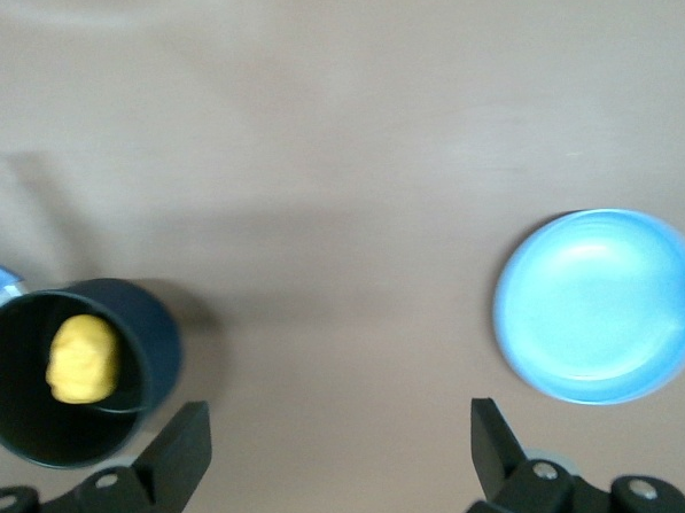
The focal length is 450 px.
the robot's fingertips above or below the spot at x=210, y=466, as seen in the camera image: above
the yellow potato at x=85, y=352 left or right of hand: left
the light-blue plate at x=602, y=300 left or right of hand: right
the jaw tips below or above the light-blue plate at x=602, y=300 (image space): below
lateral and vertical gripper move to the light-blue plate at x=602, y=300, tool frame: right: 25.2 centimeters / down: 3.0 centimeters
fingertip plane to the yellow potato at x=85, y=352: 24.6 centimeters
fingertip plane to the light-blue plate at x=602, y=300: 28.4 centimeters
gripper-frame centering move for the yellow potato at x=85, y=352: left: 25.5 centimeters / down: 7.0 centimeters
